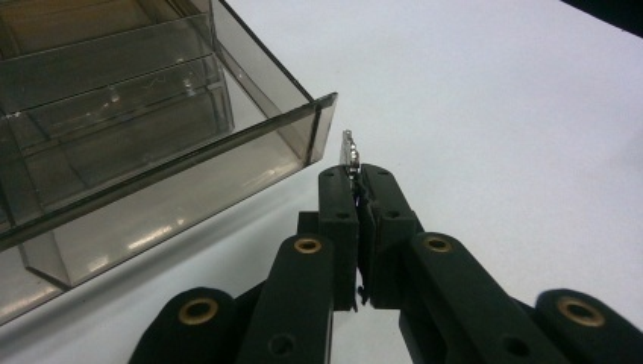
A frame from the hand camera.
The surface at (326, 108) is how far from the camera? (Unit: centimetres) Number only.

9.0

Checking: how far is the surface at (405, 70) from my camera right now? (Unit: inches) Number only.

10.2

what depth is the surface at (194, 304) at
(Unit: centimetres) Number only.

6.1

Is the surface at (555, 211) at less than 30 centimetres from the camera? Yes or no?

Yes.

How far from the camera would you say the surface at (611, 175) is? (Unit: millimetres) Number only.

215

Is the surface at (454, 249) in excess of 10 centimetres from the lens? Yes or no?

No.

